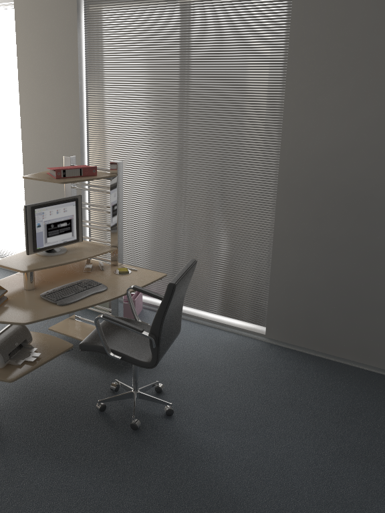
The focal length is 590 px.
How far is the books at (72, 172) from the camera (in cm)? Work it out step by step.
Opposite edges: (48, 173), (97, 169)
True size: about 37.2 cm
Apparent size = sqrt((97 - 48)^2 + (173 - 169)^2) = 49 px
Distance from the camera = focal length * true size / apparent size = 590 * 37.2 / 49 = 447.9 cm
